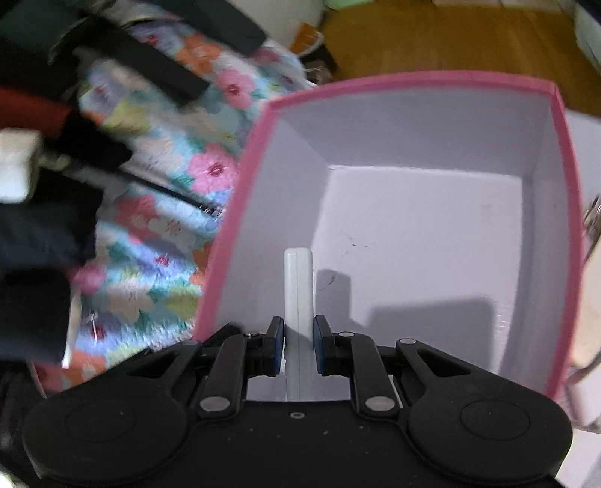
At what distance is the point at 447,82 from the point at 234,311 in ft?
0.72

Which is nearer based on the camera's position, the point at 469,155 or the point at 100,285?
the point at 469,155

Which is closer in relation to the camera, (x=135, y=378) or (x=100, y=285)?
(x=135, y=378)

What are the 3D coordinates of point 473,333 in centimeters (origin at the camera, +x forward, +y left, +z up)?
(16.7, -12.7, -5.2)

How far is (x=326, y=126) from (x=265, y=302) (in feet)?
0.53

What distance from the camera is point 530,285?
147 millimetres

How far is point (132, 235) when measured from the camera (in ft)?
2.15

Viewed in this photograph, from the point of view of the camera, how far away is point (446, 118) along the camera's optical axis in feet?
0.51

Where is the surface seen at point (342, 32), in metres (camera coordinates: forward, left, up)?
(1.428, -0.318, 1.580)

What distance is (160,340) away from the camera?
2.510 ft

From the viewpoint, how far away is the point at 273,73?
0.88 meters

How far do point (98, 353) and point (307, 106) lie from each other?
80.4 centimetres

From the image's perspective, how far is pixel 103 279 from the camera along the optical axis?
2.094 ft

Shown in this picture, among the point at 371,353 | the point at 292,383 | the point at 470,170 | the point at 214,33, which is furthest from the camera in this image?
the point at 214,33

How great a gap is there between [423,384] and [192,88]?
0.89 metres

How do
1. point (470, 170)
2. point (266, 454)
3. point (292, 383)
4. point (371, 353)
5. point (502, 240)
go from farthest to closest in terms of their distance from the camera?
point (470, 170) > point (502, 240) > point (292, 383) > point (371, 353) > point (266, 454)

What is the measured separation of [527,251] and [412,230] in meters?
0.10

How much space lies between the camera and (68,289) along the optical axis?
1.432ft

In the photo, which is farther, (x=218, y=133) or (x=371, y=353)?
(x=218, y=133)

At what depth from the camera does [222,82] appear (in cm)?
79.4

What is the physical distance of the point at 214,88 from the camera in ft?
2.54

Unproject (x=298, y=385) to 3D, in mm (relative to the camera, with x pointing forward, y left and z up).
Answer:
(130, -1, -62)

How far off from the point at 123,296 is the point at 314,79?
1319mm
